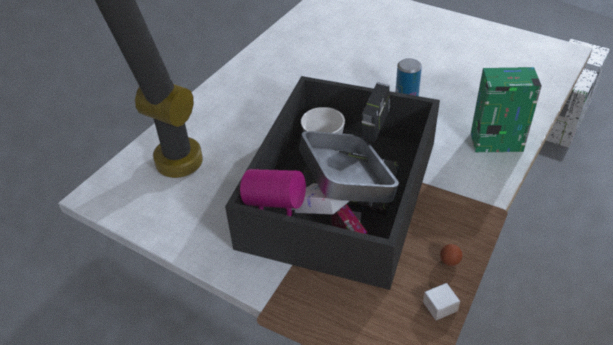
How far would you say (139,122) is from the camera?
277.4 cm

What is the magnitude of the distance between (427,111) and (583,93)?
52.66 inches

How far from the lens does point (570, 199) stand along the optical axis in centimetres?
235.3

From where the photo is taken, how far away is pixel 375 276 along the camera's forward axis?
42.94 inches

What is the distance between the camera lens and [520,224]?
2.274m

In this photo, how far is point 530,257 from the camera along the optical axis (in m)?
2.170

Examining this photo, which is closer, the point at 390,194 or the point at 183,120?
the point at 390,194

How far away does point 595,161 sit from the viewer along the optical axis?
2.490 metres

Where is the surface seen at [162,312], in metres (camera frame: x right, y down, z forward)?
(-0.471, 0.457, 2.065)

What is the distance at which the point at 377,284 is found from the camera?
3.622ft

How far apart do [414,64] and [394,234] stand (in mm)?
468

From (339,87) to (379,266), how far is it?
435mm

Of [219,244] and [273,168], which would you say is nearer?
[219,244]

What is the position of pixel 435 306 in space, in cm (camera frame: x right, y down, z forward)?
(21.2, 22.0, 104.1)

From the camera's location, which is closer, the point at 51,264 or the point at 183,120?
the point at 183,120

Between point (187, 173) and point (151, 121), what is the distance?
1.533 meters

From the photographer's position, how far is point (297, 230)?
1076 millimetres

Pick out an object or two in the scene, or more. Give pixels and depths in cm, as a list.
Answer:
- ball (451,254): 111.0 cm
- box (505,109): 126.3 cm
- block (441,301): 104.7 cm
